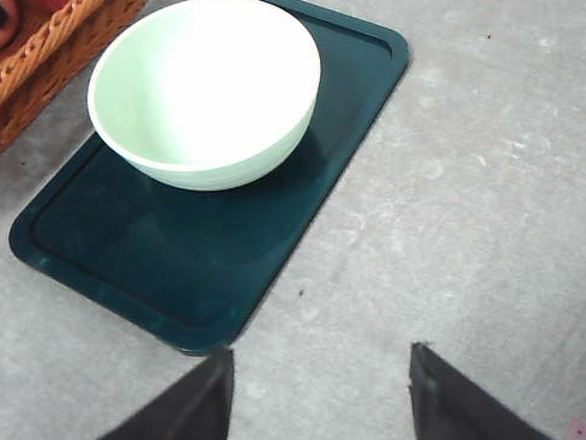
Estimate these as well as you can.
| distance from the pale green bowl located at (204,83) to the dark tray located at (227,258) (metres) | 0.126 |
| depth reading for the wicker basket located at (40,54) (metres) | 0.344 |
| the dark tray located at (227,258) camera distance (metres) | 0.321 |
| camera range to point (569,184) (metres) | 0.327 |
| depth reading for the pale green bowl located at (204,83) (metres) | 0.370 |
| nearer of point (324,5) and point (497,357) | point (497,357) |
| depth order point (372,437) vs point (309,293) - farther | point (309,293) |
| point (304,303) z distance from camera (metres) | 0.306 |
